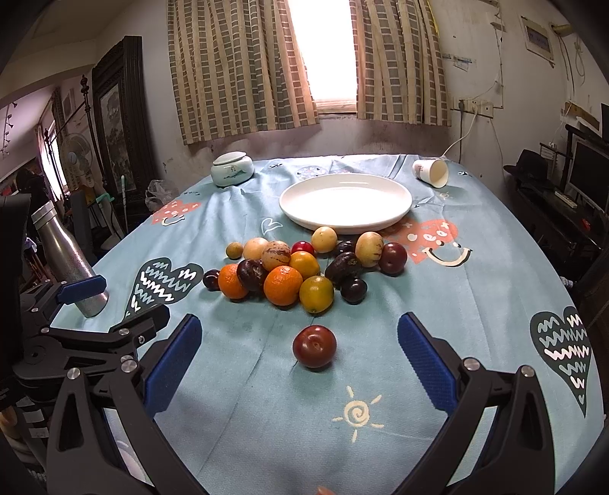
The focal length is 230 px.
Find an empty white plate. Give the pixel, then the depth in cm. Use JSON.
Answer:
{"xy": [345, 203], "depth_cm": 46.3}

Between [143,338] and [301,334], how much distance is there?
134 millimetres

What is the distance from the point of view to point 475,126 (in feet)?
2.82

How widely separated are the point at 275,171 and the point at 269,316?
0.54 metres

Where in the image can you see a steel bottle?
(67, 259)

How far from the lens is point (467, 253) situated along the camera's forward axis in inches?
11.24

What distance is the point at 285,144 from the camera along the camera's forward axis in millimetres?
1240

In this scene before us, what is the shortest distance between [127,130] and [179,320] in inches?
65.39

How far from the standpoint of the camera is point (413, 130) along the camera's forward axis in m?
1.00

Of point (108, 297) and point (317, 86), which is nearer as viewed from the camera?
point (108, 297)

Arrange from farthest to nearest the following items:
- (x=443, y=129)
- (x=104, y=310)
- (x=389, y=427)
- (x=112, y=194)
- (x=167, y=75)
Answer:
(x=112, y=194) > (x=167, y=75) > (x=443, y=129) > (x=104, y=310) > (x=389, y=427)

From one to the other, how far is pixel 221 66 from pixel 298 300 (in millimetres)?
1408

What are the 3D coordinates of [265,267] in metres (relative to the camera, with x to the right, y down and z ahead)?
(-0.045, 0.023, 0.288)

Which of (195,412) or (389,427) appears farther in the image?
(195,412)

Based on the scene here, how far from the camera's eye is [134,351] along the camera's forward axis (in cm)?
8.8

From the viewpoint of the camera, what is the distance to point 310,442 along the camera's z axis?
138mm

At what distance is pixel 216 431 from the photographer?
0.15 m

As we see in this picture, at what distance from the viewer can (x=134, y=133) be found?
1189 millimetres

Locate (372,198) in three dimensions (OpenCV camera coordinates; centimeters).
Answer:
(14.9, -10.7, 47.1)
